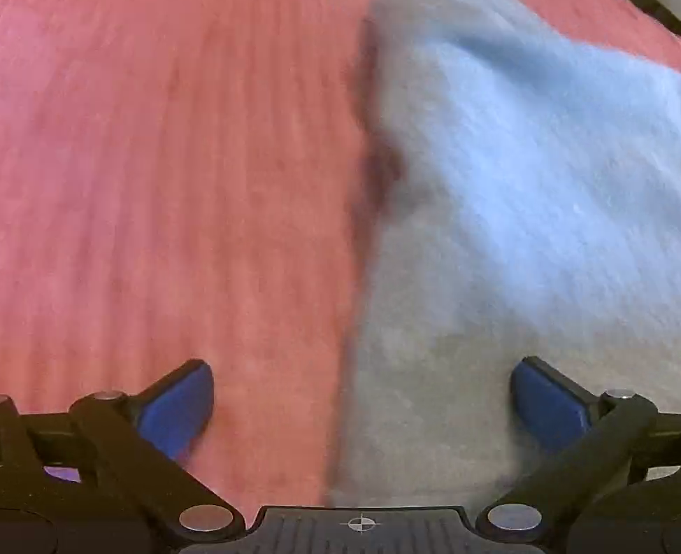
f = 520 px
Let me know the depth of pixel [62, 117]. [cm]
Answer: about 21.4 cm
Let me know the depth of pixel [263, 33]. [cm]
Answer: about 27.7 cm
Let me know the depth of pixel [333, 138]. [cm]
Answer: about 24.6 cm
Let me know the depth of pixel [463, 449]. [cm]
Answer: about 13.0 cm
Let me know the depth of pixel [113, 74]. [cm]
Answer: about 23.6 cm
